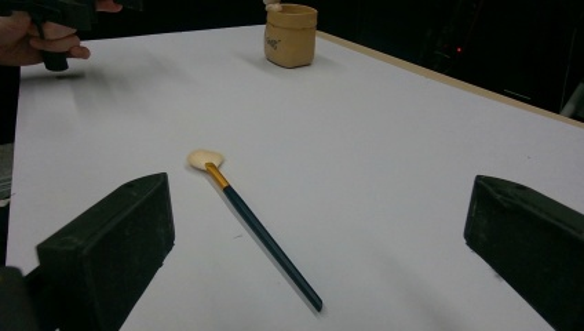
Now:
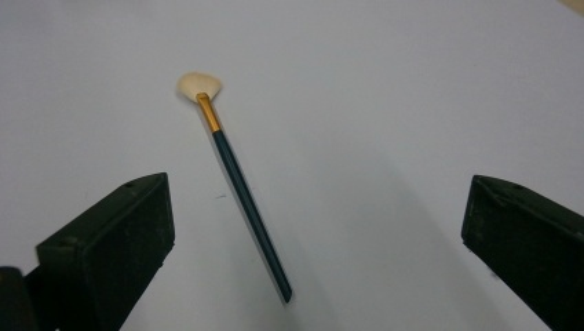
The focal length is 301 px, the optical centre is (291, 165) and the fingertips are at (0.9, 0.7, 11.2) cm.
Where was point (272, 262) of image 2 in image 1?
[298, 280]
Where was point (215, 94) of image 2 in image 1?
[220, 163]
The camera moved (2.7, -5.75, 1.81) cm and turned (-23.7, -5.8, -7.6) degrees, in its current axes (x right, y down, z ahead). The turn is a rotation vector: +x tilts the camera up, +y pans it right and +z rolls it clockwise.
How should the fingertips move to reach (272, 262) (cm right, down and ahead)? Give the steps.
Match in image 1: (298, 280)
Lens distortion: small
With the camera's turn undone = (298, 280) rotated by (23.7, 5.8, 7.6) degrees = (321, 153)
Parallax in y = 153 - 262 = -109 px
Pixels from centre = 153 - 165 = -12 px
Depth = (focal length * move down - pixels from centre * move ahead) / parallax = (301 * (-5.75) - (-12) * 1.81) / (-109) = (-1730.75 - (-21.72)) / (-109) = -1709.03 / (-109) = 15.7 cm
Right of the camera = (x - centre x) * depth / focal length = (272 - 291) * 15.7 / 301 = -1.0 cm
Down from the camera = (y - centre y) * depth / focal length = (262 - 165) * 15.7 / 301 = 5.1 cm
Offset = (right, down, depth) - fingertips = (-1.0, 5.1, 15.7) - (0.9, 0.7, 11.2) = (-1.9, 4.4, 4.5) cm
If I closed now, would that point be between the fingertips? no
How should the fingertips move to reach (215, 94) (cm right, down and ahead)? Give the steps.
Match in image 1: (220, 163)
Lens distortion: small
With the camera's turn undone = (220, 163) rotated by (23.7, 5.8, 7.6) degrees = (256, 24)
Parallax in y = 24 - 94 = -70 px
Pixels from centre = 24 - 165 = -141 px
Depth = (focal length * move down - pixels from centre * move ahead) / parallax = (301 * (-5.75) - (-141) * 1.81) / (-70) = (-1730.75 - (-255.21)) / (-70) = -1475.54 / (-70) = 21.1 cm
Right of the camera = (x - centre x) * depth / focal length = (215 - 291) * 21.1 / 301 = -5.3 cm
Down from the camera = (y - centre y) * depth / focal length = (94 - 165) * 21.1 / 301 = -5.0 cm
Offset = (right, down, depth) - fingertips = (-5.3, -5.0, 21.1) - (0.9, 0.7, 11.2) = (-6.2, -5.7, 9.9) cm
If I closed now, would that point be between the fingertips? no
